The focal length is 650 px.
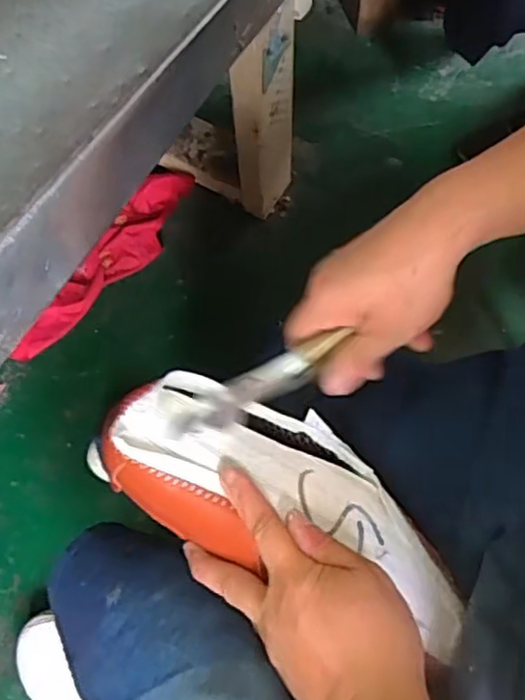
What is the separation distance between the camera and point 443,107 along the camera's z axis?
1226 mm

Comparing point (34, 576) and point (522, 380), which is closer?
point (522, 380)

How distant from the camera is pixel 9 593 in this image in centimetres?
95.6

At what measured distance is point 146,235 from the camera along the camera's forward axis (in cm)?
110.7

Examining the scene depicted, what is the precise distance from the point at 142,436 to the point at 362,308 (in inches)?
6.71

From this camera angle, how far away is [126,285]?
1.11 metres

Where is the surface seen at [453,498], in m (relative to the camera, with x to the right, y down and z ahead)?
(0.122, 0.092, 0.436)

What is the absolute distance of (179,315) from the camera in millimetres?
1077

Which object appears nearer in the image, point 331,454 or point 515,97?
point 331,454

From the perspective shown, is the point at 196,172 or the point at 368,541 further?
the point at 196,172

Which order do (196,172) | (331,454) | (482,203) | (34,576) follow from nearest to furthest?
(482,203)
(331,454)
(34,576)
(196,172)

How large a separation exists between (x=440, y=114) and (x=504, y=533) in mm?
1002

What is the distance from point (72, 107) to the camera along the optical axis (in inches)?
15.25

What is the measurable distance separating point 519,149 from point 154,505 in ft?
1.06

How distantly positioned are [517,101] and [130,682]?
1.17 meters

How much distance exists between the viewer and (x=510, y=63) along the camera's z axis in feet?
4.06

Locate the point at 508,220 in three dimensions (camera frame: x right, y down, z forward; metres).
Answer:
(0.139, -0.075, 0.362)

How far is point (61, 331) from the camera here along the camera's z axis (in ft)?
3.55

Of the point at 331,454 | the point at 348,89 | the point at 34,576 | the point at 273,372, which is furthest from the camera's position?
the point at 348,89

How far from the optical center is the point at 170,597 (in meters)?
0.47

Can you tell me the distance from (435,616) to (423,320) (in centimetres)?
19.0

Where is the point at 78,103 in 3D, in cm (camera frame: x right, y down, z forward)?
(-11.6, -15.6, 39.0)

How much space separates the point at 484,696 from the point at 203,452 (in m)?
0.21
